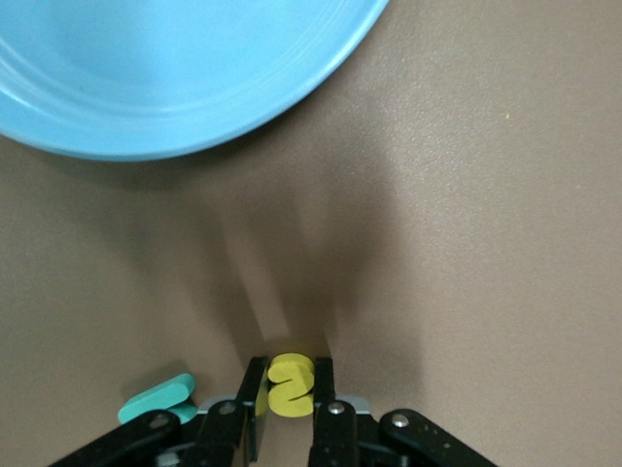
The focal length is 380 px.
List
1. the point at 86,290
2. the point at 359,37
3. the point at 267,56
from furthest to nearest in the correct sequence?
the point at 86,290, the point at 267,56, the point at 359,37

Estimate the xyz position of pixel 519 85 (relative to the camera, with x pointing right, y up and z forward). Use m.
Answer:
(0.074, 0.055, 0.135)

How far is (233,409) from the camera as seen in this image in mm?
117

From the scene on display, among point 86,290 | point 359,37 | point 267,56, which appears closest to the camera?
point 359,37

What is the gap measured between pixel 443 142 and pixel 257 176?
7.2 cm

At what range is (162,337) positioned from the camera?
0.527 ft

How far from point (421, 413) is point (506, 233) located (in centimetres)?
8.2

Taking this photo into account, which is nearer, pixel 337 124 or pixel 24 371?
pixel 337 124

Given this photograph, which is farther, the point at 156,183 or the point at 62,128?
the point at 156,183

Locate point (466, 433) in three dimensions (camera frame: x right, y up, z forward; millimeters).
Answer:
(65, -83, 158)

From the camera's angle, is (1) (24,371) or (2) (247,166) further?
(1) (24,371)

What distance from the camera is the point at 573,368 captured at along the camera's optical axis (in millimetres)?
150

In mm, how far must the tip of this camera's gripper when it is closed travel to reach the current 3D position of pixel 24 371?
120

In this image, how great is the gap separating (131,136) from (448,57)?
114mm

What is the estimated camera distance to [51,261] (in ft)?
0.520

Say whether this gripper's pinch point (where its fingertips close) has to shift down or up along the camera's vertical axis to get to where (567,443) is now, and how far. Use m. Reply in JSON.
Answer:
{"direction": "down", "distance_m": 0.023}

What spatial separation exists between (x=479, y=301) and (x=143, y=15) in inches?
6.54

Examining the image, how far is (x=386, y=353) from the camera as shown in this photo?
0.155m

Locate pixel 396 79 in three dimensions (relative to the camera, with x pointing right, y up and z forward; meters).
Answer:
(0.030, 0.058, 0.137)

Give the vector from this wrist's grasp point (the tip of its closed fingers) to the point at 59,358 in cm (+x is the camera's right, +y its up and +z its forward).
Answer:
(-10.3, 0.9, 0.2)

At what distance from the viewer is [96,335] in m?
0.163

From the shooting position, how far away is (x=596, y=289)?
144mm

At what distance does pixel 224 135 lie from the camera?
11.6 centimetres

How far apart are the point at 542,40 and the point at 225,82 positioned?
0.113 meters

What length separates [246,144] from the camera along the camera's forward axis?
0.144 m

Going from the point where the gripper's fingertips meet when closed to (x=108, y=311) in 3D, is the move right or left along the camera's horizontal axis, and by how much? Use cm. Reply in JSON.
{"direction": "left", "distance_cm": 7.8}

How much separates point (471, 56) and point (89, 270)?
17.2 centimetres
